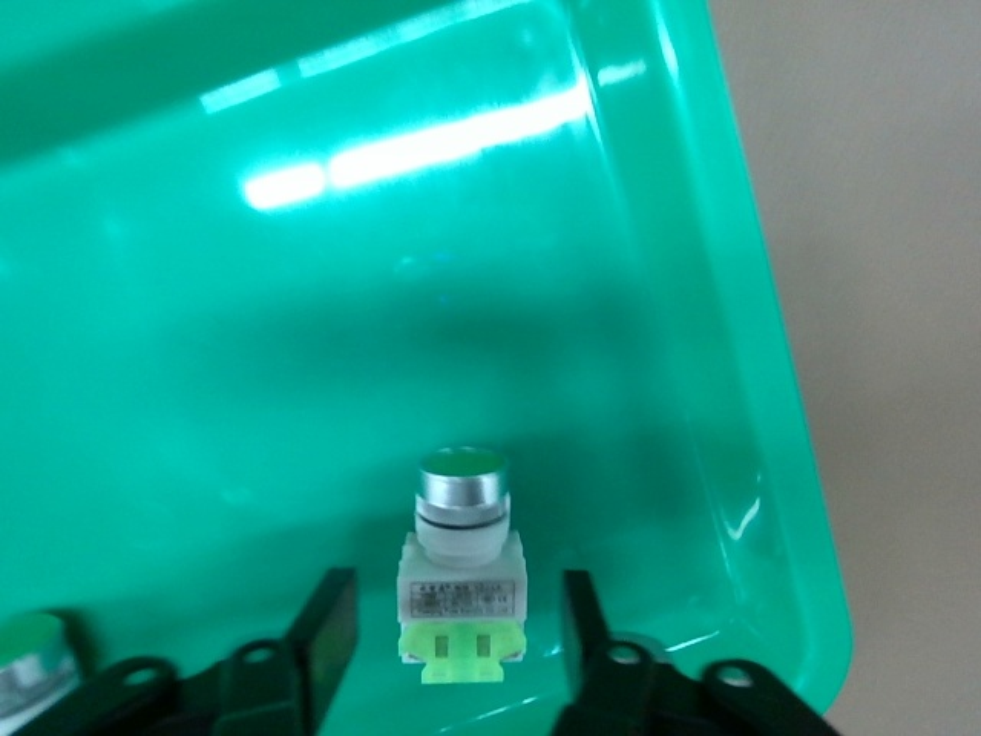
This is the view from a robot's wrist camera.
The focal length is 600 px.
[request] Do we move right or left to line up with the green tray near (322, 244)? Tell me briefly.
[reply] Going by the photo, left.
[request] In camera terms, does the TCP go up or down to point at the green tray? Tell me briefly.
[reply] Move up in the image.
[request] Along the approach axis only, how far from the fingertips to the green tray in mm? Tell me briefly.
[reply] The green tray is 15 millimetres ahead.
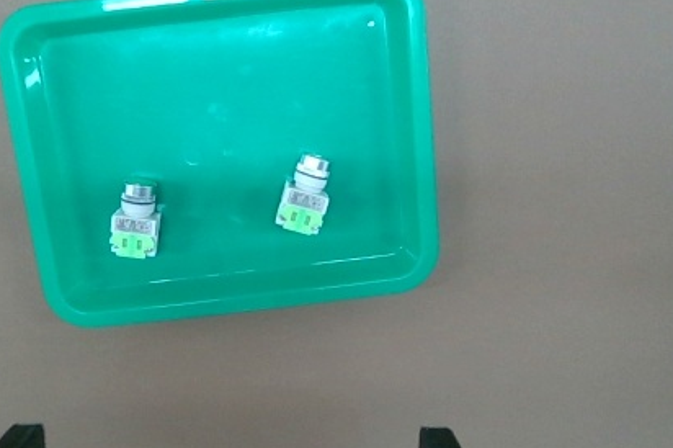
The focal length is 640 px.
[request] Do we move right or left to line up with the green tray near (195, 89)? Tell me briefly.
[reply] Going by the photo, left.
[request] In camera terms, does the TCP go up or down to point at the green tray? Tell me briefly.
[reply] Move up in the image.
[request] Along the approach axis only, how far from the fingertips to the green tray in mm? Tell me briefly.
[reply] The green tray is 368 millimetres ahead.
